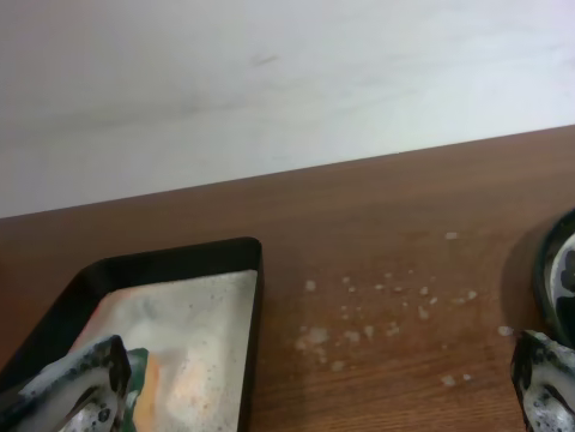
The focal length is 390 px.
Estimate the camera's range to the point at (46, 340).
It's 35.0 centimetres away.
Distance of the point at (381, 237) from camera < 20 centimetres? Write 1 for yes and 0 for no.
0
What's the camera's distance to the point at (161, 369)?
31.8 centimetres from the camera.
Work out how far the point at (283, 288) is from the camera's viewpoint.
It's roughly 37.8 centimetres from the lens.
